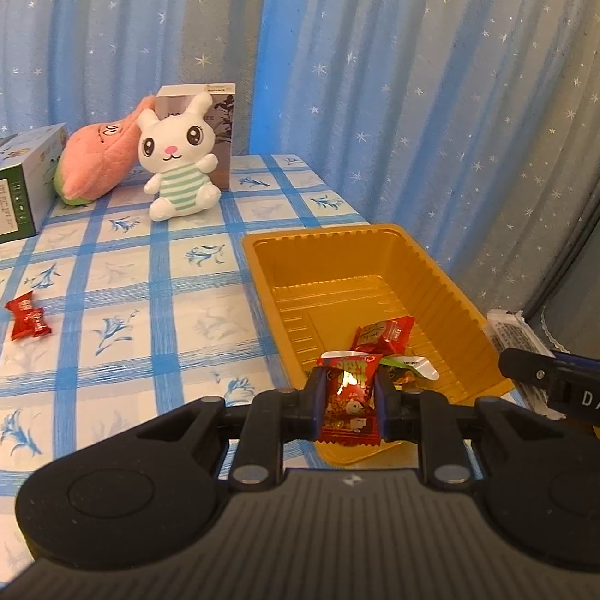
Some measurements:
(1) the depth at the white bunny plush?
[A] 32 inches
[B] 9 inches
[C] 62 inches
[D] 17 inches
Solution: D
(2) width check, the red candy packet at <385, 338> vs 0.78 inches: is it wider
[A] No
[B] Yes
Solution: B
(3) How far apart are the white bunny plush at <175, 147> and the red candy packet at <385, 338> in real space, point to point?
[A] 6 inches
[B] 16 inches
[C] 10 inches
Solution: B
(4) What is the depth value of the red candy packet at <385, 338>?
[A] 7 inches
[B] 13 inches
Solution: B
